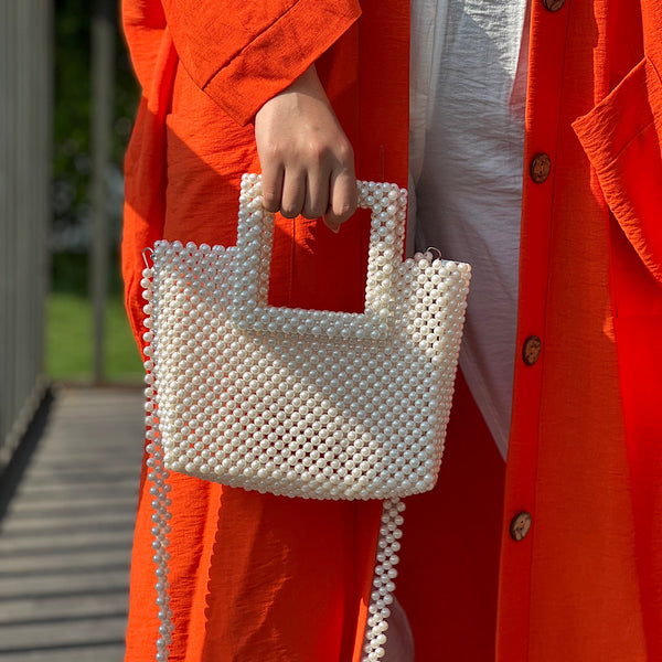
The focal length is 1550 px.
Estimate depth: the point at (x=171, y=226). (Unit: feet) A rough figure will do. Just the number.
4
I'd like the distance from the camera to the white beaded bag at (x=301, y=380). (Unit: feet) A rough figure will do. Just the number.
4
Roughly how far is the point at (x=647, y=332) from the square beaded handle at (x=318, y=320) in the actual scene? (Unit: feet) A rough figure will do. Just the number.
1
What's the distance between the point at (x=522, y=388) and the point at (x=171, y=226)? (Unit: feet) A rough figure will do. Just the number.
1
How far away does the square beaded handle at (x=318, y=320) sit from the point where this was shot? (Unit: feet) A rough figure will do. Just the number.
4
